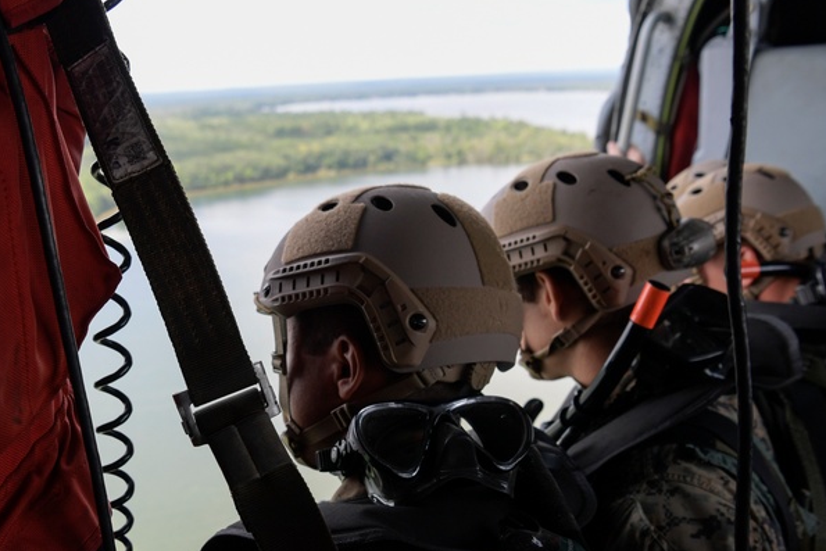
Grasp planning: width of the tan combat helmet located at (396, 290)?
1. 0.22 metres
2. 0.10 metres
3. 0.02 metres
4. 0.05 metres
1. 0.22 metres

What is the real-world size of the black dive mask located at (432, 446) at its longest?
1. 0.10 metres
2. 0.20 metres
2. 0.20 metres

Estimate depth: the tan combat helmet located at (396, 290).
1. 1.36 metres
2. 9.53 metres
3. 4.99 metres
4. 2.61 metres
1. 1.36 metres

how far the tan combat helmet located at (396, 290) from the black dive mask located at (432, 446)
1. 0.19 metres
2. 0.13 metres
1. 0.19 metres

